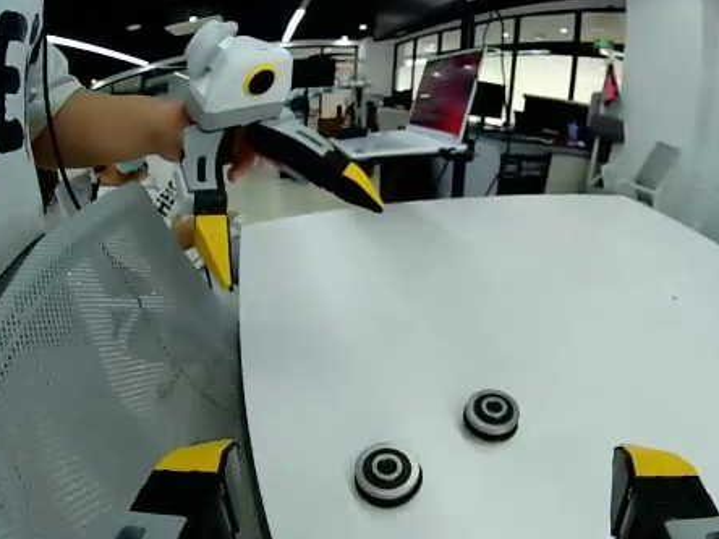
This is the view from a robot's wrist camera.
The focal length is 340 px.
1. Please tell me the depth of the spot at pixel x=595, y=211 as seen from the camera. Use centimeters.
72.4 centimeters.
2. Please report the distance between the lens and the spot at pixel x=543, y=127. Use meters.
Somewhere near 2.451 meters.
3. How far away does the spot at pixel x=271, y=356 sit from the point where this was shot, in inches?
The depth is 12.3 inches.
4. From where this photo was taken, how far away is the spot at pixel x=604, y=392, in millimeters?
It's 242 millimeters away.
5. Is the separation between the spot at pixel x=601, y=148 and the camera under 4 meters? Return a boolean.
true
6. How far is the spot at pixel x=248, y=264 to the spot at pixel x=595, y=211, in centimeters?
They're about 81.2 centimeters apart.
